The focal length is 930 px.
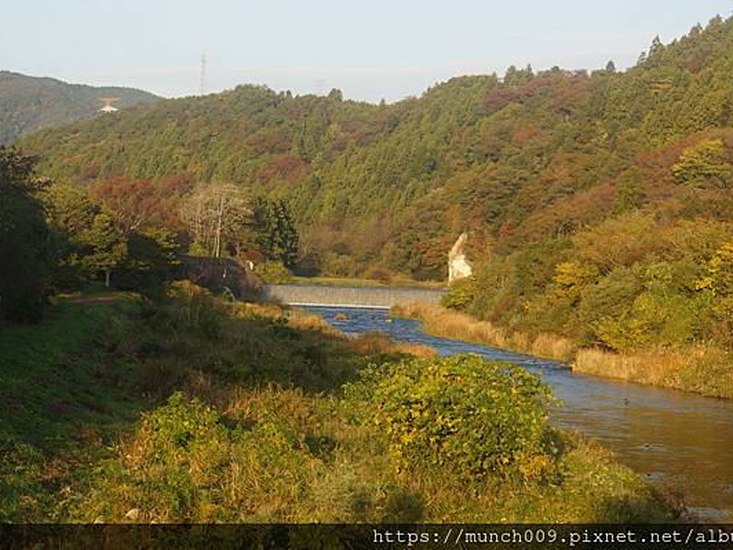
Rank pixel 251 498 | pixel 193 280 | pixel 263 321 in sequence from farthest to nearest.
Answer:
1. pixel 193 280
2. pixel 263 321
3. pixel 251 498

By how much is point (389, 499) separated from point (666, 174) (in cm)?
6745

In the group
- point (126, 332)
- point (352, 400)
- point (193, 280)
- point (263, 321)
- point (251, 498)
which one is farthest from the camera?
point (193, 280)

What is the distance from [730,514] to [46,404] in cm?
1199

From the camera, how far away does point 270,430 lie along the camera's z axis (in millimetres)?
15090

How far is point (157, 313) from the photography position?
35944mm

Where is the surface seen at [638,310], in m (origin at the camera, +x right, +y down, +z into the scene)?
(12.26, 1.62, 42.09)

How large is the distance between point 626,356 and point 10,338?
2588 cm

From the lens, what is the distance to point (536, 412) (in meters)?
14.7

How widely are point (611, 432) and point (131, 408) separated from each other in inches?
478

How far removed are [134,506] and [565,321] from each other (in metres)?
39.9

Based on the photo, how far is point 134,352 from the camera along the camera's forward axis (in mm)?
26766

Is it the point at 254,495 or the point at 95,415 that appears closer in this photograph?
the point at 254,495

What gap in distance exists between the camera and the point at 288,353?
95.9 ft

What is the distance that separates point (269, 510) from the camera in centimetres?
1170

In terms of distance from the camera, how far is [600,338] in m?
43.5

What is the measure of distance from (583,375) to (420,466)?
985 inches

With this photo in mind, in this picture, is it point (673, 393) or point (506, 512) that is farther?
point (673, 393)

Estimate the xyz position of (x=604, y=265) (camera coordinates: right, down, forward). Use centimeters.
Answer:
(1308, -53, 5139)

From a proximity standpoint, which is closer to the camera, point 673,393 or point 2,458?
point 2,458

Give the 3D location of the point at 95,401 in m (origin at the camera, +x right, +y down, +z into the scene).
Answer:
(-5.39, 2.53, 18.40)

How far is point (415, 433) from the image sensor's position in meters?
14.2

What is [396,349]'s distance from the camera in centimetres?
3853
